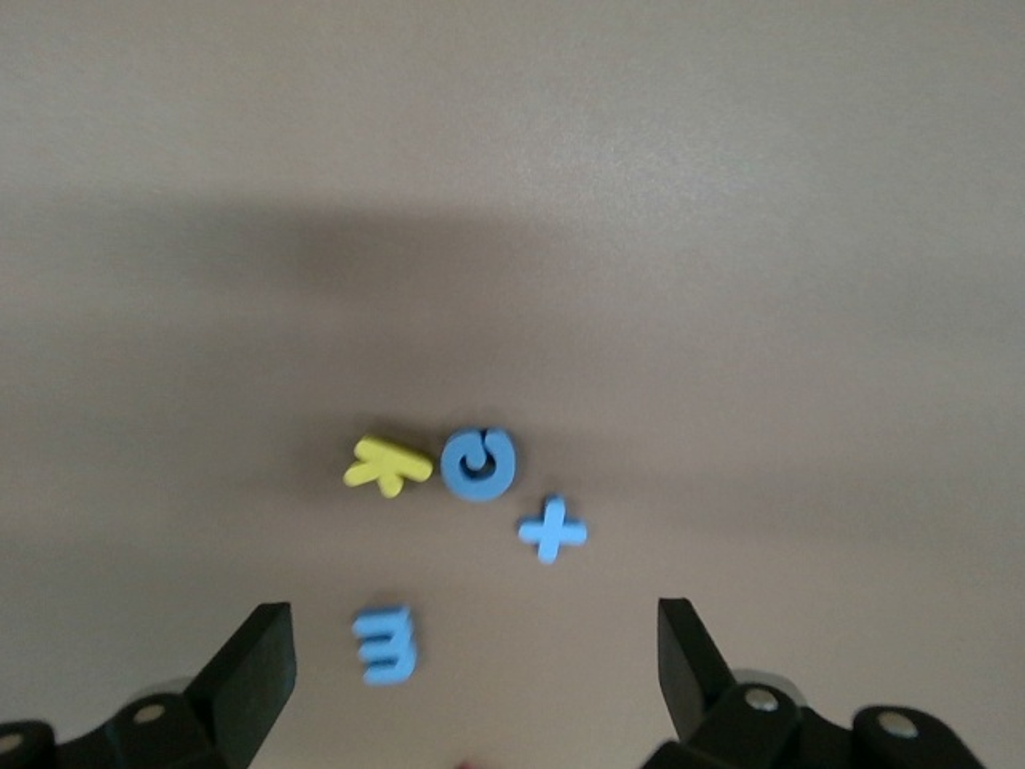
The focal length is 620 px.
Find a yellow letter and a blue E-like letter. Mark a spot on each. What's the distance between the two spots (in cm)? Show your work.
Yellow letter: at (388, 465), depth ≈ 26.3 cm
Blue E-like letter: at (388, 643), depth ≈ 28.8 cm
Offset across the image ≈ 8.6 cm
Depth offset = 28.8 − 26.3 = 2.5 cm
Total distance = √(offset across the image² + depth offset²) = √(8.6² + 2.5²) = 9.0 cm
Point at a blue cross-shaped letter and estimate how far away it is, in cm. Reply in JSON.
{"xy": [553, 532], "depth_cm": 27.4}
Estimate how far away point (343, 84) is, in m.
0.230
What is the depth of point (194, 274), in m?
0.248
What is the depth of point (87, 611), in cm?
29.0
